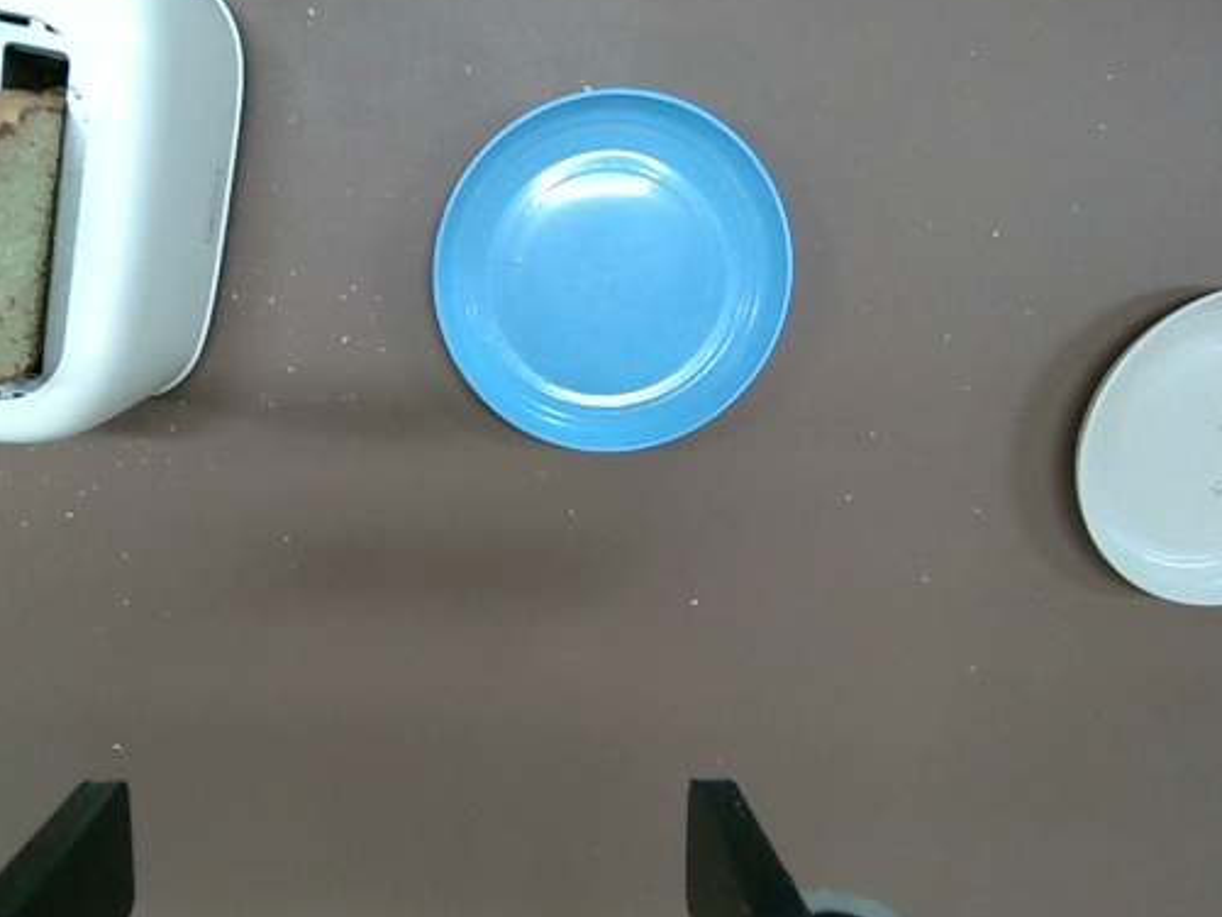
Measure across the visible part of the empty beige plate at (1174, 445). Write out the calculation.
True span ≈ 17.2 cm
Opposite edges: (1158, 323), (1158, 596)
Span in the image = 596 - 323 = 273 px
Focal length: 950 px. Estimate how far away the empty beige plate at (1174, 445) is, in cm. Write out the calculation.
Depth = focal length × true span / span in the image = 950 × 17.2 / 273 = 59.9 cm
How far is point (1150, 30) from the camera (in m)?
0.522
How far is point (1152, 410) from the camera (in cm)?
56.6
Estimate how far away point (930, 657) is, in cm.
60.9
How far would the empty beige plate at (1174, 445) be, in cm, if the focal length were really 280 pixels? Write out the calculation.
Depth = focal length × true span / span in the image = 280 × 17.2 / 273 = 17.6 cm
